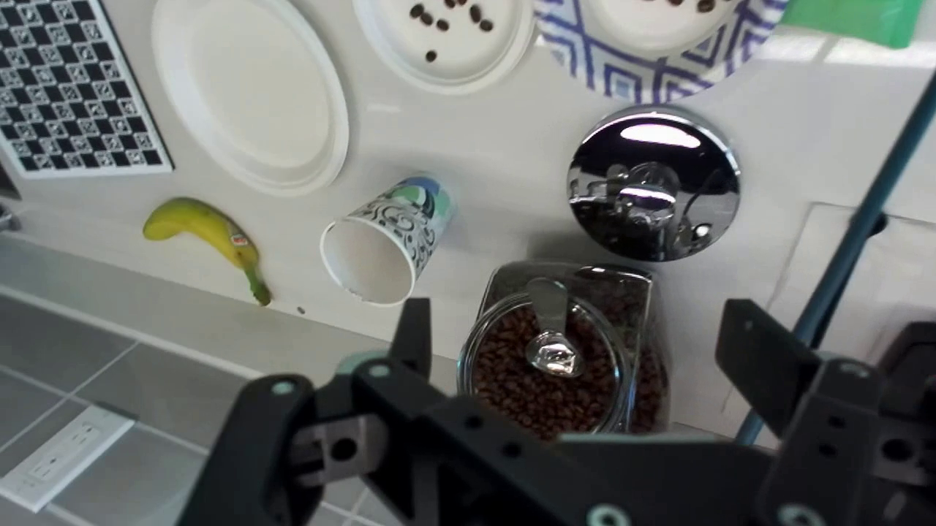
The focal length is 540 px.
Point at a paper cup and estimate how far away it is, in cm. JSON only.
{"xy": [375, 260], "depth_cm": 46.1}
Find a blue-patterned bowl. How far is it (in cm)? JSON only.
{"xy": [641, 74], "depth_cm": 35.9}
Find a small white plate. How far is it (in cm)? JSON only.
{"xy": [248, 74], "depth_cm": 51.5}
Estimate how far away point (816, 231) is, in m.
0.391
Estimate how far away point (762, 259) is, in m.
0.419
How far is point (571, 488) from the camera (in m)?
0.073
